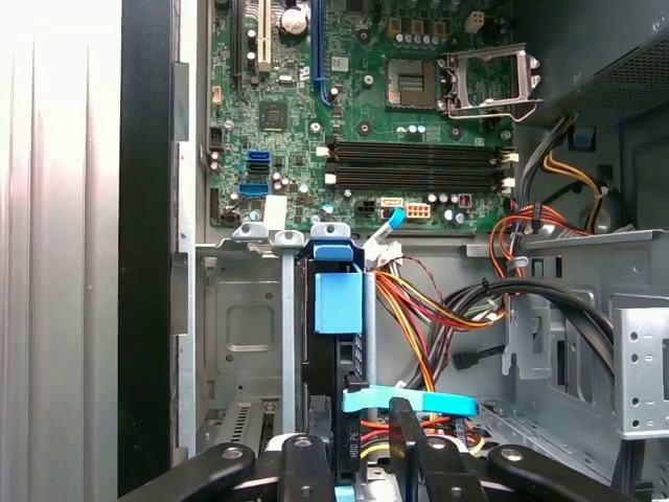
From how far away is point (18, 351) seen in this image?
31.0 cm

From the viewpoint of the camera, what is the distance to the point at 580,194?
356 millimetres

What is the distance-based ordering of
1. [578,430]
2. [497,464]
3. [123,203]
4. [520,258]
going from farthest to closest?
[520,258] → [578,430] → [123,203] → [497,464]

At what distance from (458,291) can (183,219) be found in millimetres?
210

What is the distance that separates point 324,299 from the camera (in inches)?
7.01

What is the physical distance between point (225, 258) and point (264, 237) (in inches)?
6.25

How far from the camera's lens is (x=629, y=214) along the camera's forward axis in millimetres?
350

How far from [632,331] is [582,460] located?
113 mm

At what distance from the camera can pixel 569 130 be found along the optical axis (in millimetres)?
333

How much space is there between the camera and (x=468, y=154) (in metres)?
0.331

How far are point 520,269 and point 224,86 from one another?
26.6cm

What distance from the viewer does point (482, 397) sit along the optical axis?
0.347 meters

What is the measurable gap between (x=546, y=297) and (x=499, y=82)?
18.3cm

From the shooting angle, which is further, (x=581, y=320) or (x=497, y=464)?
(x=581, y=320)

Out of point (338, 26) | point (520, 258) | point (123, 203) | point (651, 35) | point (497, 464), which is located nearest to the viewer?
point (497, 464)

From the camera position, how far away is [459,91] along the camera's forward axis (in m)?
0.330

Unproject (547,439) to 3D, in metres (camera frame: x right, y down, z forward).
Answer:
(0.148, 0.127, 0.285)

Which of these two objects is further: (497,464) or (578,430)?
(578,430)

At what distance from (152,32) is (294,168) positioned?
16.8 centimetres

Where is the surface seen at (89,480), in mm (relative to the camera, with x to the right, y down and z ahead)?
(-188, 171, 313)

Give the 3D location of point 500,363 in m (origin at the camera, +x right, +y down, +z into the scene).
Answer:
(0.140, 0.090, 0.348)

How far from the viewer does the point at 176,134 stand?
16.2 centimetres
